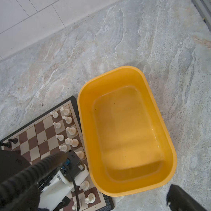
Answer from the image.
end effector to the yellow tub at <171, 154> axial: 4.6 in.
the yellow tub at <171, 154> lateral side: Right.
